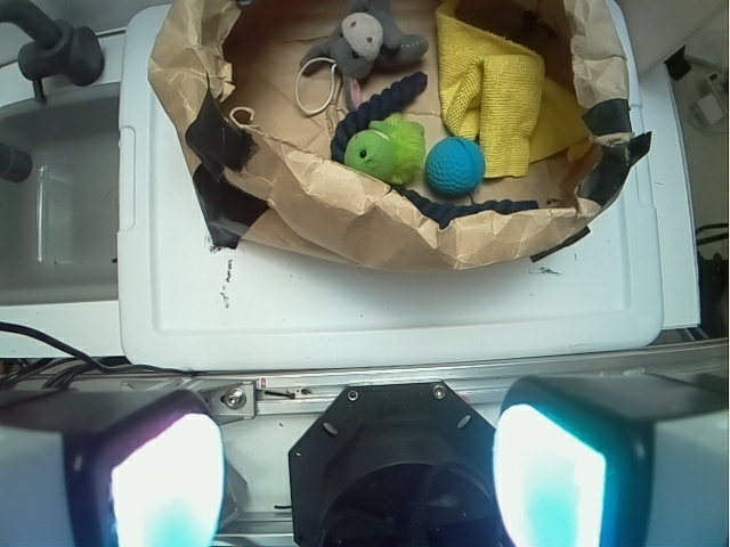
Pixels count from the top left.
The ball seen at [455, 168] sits 0.250 m from the camera.
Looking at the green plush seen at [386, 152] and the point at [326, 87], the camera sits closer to the green plush seen at [386, 152].
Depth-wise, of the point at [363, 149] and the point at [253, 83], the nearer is the point at [363, 149].
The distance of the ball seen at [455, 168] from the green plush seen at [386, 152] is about 0.048 m.
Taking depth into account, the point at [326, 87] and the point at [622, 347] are 0.311 m apart.
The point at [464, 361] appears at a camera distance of 0.286 m.
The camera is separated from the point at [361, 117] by 0.267 m.
